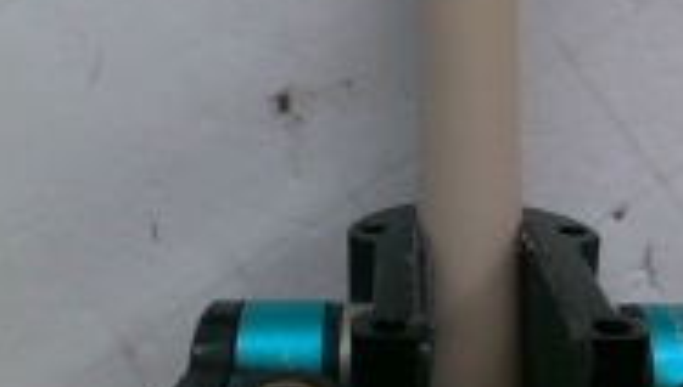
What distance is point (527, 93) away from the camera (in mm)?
120

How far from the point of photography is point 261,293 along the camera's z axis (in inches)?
4.55

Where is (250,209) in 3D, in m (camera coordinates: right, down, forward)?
(-0.013, 0.003, 0.119)

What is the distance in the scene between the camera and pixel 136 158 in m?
0.122

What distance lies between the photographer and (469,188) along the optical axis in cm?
8.5

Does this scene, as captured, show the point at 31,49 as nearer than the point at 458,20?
No

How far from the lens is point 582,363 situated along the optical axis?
66 mm

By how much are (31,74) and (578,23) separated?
8.5 centimetres

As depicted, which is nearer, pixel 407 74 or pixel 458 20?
pixel 458 20

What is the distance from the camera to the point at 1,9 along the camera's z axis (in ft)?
0.425

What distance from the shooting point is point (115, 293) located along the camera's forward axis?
117 mm

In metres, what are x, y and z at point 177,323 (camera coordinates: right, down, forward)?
(-0.024, 0.019, 0.115)

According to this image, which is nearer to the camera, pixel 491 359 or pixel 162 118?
pixel 491 359

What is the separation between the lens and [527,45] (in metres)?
0.122

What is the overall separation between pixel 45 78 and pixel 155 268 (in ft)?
0.115

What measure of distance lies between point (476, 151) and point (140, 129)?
0.058m

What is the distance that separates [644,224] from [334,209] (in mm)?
46

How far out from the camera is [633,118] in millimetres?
118

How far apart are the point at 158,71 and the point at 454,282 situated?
6.4 cm

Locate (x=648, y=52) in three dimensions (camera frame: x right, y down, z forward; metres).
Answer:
(0.047, -0.022, 0.120)
